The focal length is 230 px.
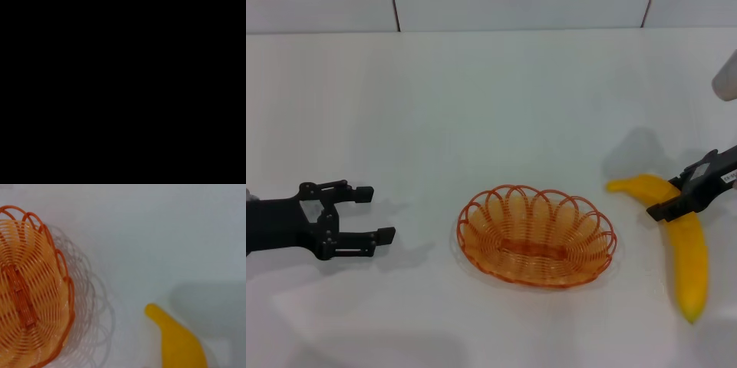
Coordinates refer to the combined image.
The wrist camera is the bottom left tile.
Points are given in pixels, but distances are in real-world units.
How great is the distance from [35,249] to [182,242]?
0.523 ft

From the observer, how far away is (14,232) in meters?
0.261

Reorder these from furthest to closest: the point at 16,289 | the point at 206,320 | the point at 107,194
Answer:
the point at 107,194, the point at 16,289, the point at 206,320

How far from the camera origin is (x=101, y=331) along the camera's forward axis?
0.220 meters

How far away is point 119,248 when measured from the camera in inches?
10.09

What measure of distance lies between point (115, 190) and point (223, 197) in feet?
0.419

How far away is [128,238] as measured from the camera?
0.854ft

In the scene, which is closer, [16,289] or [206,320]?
[206,320]

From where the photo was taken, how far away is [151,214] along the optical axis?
269mm

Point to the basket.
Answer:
[61, 257]

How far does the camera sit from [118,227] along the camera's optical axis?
0.884 feet

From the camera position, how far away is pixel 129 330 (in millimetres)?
216

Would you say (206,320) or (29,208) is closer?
(206,320)

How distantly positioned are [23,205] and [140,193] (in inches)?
6.04

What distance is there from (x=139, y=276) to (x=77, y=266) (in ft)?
0.230

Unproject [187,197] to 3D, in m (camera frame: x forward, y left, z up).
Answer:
(0.271, -0.071, 0.091)

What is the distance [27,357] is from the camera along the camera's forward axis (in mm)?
211

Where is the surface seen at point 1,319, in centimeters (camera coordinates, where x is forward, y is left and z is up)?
(23.2, 12.2, -4.3)
